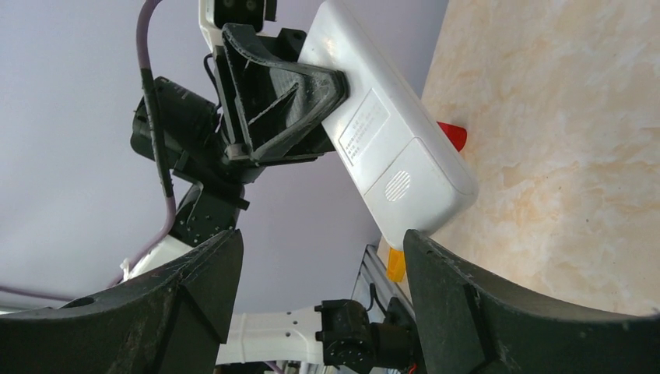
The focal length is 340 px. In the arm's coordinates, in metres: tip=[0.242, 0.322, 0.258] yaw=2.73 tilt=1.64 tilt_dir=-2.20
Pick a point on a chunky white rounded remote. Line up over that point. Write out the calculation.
Chunky white rounded remote: at (413, 178)
Where the gripper would land: right of the picture
Offset right in the picture: about 0.034 m, after correcting for the viewing angle (in raw pixels, the point is left of the landing spot)
Offset up in the picture: about 0.010 m
Picture right, in the arm's axes = (cos(yaw), sin(yaw)) = (cos(2.73), sin(2.73)) = (-0.916, 0.400)
Picture up, in the arm's axes = (-sin(yaw), cos(yaw)) = (-0.400, -0.916)
Move = offset right * picture right + offset up * picture up = 0.034 * (-0.916, 0.400) + 0.010 * (-0.400, -0.916) = (-0.035, 0.004) m
Goal = tip + move = (0.242, 0.322) + (-0.035, 0.004) = (0.207, 0.326) m
Distance to move = sqrt((-0.035)^2 + 0.004^2) = 0.035 m
Lined up already (within 0.02 m)? 0.035 >= 0.02, so no
